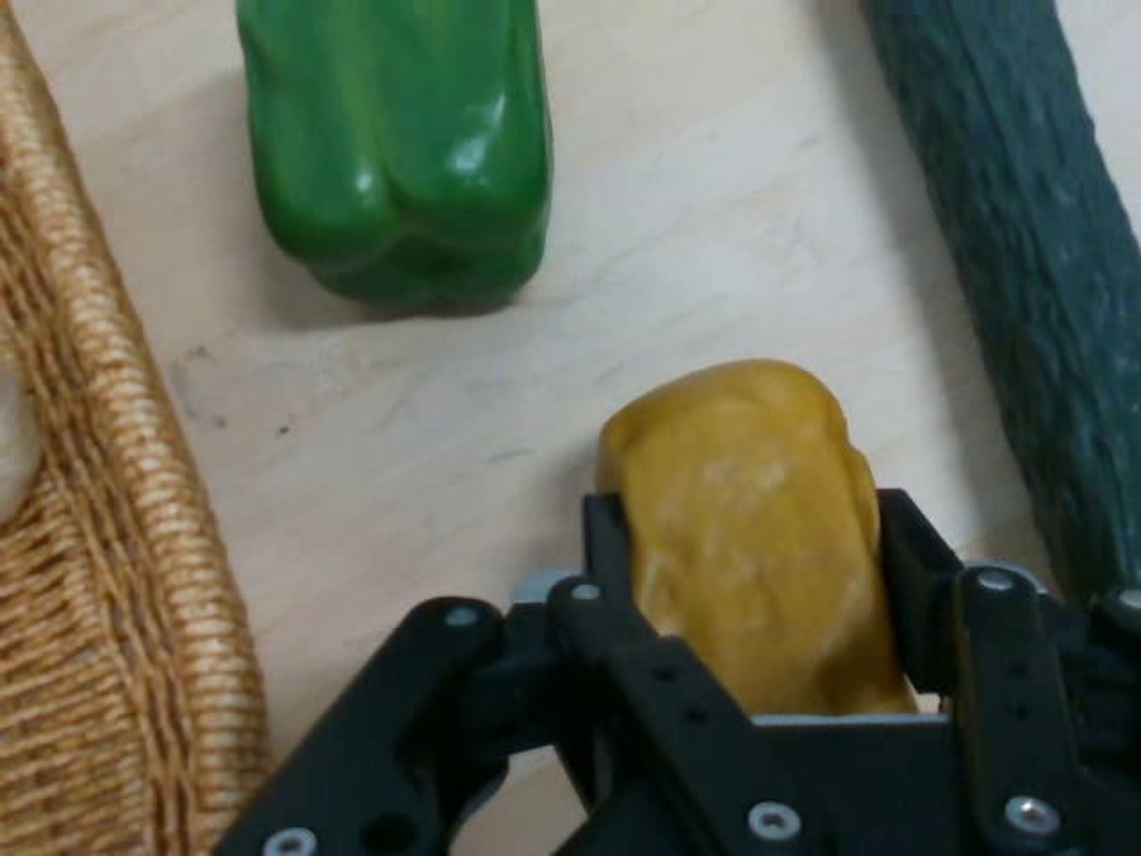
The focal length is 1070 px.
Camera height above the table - 23.5 centimetres.
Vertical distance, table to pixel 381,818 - 12.8 centimetres.
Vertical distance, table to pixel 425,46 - 5.8 centimetres.
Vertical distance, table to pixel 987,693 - 11.6 centimetres.
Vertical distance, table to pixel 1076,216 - 3.3 centimetres.
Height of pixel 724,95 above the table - 0.0 centimetres.
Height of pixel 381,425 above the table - 0.0 centimetres.
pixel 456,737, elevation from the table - 9.7 centimetres.
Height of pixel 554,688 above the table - 9.0 centimetres.
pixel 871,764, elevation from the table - 11.7 centimetres.
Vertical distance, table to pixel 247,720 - 7.4 centimetres.
